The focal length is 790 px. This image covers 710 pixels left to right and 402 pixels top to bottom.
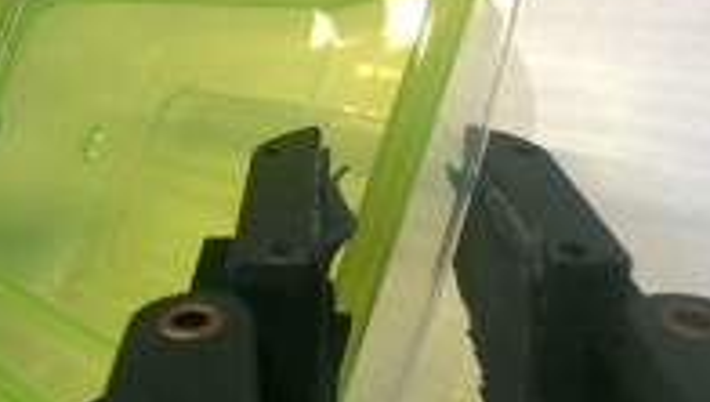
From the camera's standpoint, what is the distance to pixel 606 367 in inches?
2.87

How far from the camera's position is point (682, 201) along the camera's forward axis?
0.35 m

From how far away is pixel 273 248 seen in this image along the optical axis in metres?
0.08

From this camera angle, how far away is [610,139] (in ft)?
1.27

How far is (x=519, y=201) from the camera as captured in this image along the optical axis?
0.09 m

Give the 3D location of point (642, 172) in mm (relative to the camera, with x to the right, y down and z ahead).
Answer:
(133, -14, 369)

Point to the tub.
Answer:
(161, 135)

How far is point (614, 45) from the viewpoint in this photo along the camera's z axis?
42.2cm

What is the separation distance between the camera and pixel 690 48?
0.40m

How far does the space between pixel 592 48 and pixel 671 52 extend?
43mm

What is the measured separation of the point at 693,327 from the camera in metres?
0.07

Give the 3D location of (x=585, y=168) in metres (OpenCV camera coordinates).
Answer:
(0.111, -0.016, 0.385)
